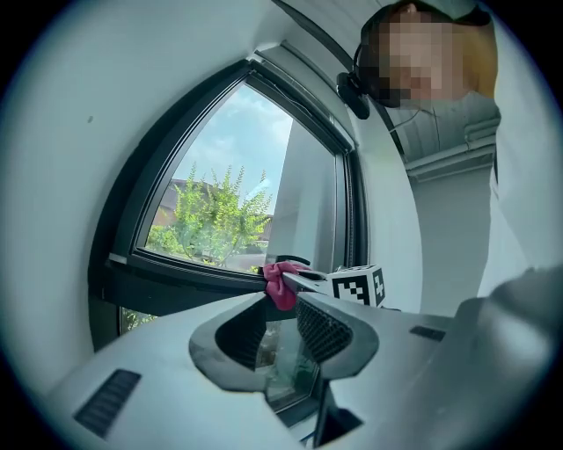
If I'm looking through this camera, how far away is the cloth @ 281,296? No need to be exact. 10 inches
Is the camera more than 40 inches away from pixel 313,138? no
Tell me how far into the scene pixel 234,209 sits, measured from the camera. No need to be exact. 14 inches
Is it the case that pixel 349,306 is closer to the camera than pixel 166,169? yes
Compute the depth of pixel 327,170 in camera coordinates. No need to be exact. 27 inches
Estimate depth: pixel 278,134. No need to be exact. 19 inches
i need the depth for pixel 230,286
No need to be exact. 9 inches
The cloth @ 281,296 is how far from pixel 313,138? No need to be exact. 30 inches
